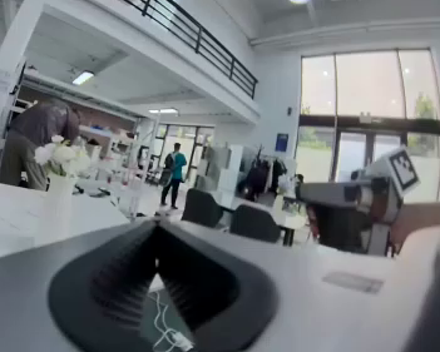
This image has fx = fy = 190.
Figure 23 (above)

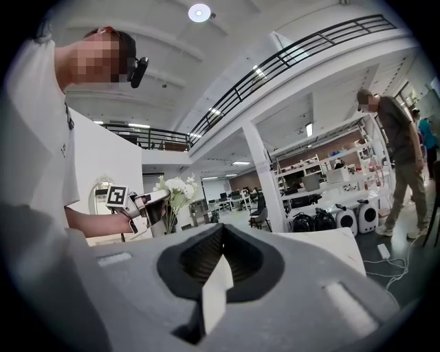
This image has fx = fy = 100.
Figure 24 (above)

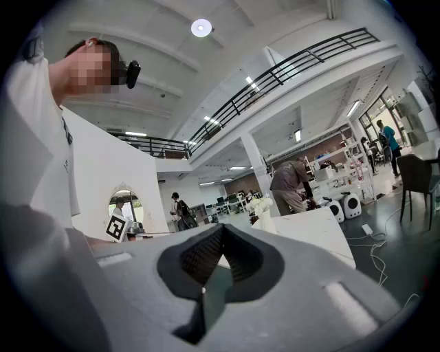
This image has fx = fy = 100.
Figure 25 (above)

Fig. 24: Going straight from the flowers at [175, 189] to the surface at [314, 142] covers 8 ft.
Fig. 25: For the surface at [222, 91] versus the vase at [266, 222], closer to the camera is the vase at [266, 222].
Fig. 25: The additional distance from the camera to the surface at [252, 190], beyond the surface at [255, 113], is 12 ft.
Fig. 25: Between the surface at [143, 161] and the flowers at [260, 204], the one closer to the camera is the flowers at [260, 204].
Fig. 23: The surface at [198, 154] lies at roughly 19 ft from the camera.
